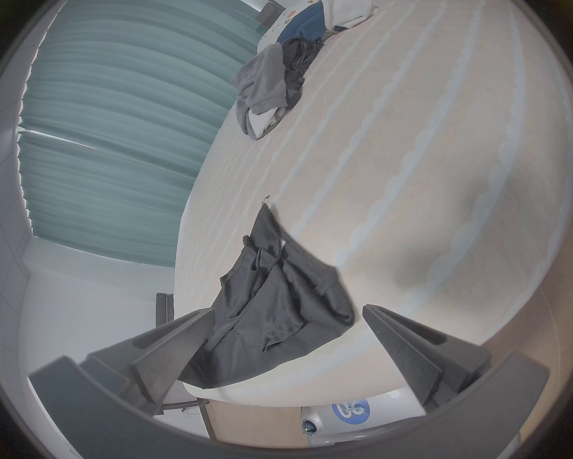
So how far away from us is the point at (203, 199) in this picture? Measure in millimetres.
730 millimetres
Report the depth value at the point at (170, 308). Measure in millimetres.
1883 millimetres
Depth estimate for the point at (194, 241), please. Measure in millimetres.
686 millimetres
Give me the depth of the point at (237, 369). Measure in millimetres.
236 millimetres
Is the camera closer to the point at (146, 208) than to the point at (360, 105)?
no
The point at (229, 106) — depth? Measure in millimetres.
1192 millimetres
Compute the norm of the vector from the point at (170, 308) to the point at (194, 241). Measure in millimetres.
2057 millimetres
